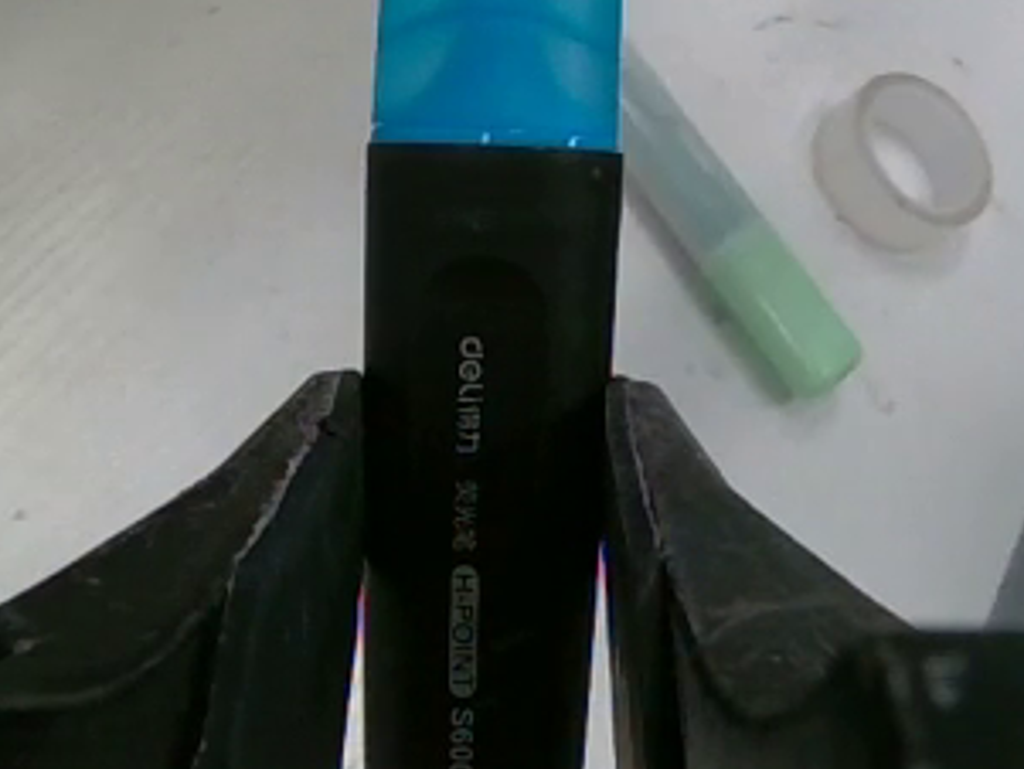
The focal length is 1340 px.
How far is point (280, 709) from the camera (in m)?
0.089
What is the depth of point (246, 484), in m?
0.109
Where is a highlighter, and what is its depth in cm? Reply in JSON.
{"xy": [488, 556], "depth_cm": 13.7}
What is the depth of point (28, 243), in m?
0.266
